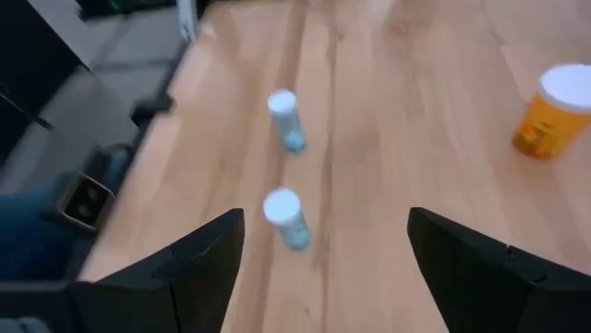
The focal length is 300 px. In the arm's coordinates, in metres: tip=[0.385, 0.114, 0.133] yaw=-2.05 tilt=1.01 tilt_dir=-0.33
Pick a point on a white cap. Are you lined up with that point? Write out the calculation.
White cap: at (282, 206)
Going straight down, the gripper lands at: (355, 304)
Offset right in the image ≈ -0.040 m
Offset up in the image ≈ 0.053 m
Image right, in the arm's axes = (cos(yaw), sin(yaw)) = (cos(-2.05), sin(-2.05)) = (-0.461, -0.887)
Image up, in the arm's axes = (-sin(yaw), cos(yaw)) = (0.887, -0.461)
Move = offset right × image right + offset up × image up = -0.040 × (-0.461, -0.887) + 0.053 × (0.887, -0.461) = (0.065, 0.011) m
Target = tip + move = (0.385, 0.114) + (0.065, 0.011) = (0.450, 0.125) m
Distance to move = √(0.065² + 0.011²) = 0.066 m
Lined up (within 0.02 m)? 0.066 ≥ 0.02, so no
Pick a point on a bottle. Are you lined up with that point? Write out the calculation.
Bottle: at (282, 102)
Going straight down, the gripper lands at: (355, 304)
Offset right in the image ≈ -0.042 m
Offset up in the image ≈ 0.156 m
Image right, in the arm's axes = (cos(yaw), sin(yaw)) = (cos(-2.05), sin(-2.05)) = (-0.461, -0.887)
Image up, in the arm's axes = (-sin(yaw), cos(yaw)) = (0.887, -0.461)
Move = offset right × image right + offset up × image up = -0.042 × (-0.461, -0.887) + 0.156 × (0.887, -0.461) = (0.158, -0.035) m
Target = tip + move = (0.385, 0.114) + (0.158, -0.035) = (0.543, 0.079) m
Distance to move = √(0.158² + (-0.035)²) = 0.162 m
Lined up (within 0.02 m)? 0.162 ≥ 0.02, so no
